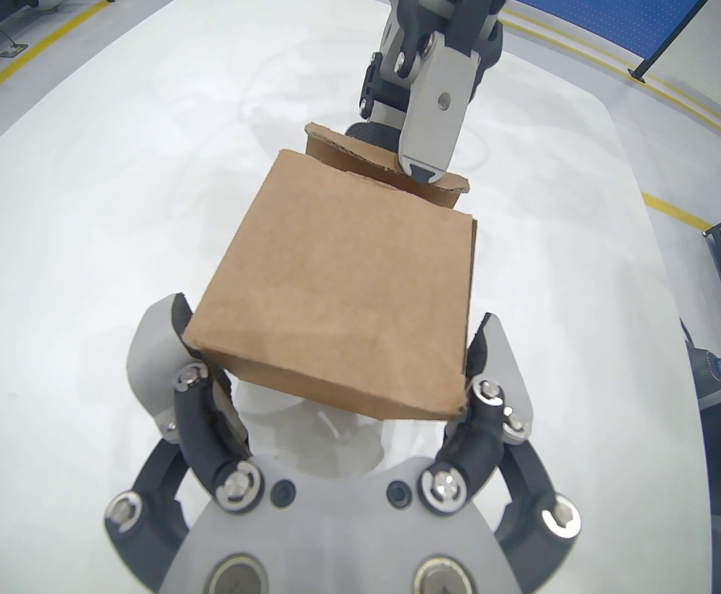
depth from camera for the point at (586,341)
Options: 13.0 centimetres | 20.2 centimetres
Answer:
20.2 centimetres
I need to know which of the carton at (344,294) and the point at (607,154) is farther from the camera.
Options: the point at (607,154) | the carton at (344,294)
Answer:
the point at (607,154)
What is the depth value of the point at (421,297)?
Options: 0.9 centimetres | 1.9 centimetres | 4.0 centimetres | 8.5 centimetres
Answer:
8.5 centimetres
